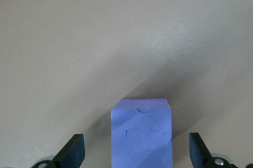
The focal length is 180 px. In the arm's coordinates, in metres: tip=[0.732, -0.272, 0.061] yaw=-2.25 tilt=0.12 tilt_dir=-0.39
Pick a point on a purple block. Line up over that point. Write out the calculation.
Purple block: pixel (142, 134)
Spot straight below the gripper: (138, 131)
Error right in the image ≈ 0.003 m
Error up in the image ≈ -0.002 m
Image right, in the arm's axes = (cos(yaw), sin(yaw)) = (cos(-2.25), sin(-2.25)) = (-0.628, -0.778)
Image up, in the arm's axes = (-sin(yaw), cos(yaw)) = (0.778, -0.628)
Move = error right * image right + error up * image up = 0.003 * (-0.628, -0.778) + (-0.002) * (0.778, -0.628) = (-0.003, -0.001) m
Goal = tip + move = (0.732, -0.272) + (-0.003, -0.001) = (0.729, -0.273) m
Length of the move = sqrt((-0.003)^2 + (-0.001)^2) = 0.003 m
Lined up before moving (within 0.02 m)? 0.003 < 0.02, so yes
